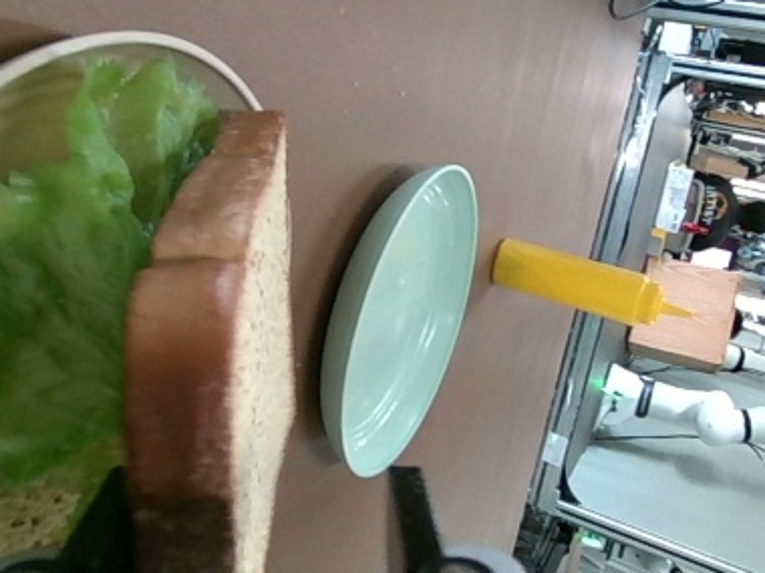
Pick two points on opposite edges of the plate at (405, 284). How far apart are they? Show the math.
True size ≈ 19.2 cm
Edge pixels: (348, 463), (447, 165)
Size in the image = sqrt((447 - 348)^2 + (463 - 165)^2) = 314 px
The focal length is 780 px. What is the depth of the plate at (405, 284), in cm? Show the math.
Distance from the camera = focal length * true size / size in the image = 780 * 19.2 / 314 = 47.7 cm
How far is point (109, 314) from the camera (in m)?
0.187
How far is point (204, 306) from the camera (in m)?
0.121
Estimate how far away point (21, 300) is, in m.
0.183
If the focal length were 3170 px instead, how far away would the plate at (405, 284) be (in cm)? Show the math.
Distance from the camera = focal length * true size / size in the image = 3170 * 19.2 / 314 = 193.8 cm
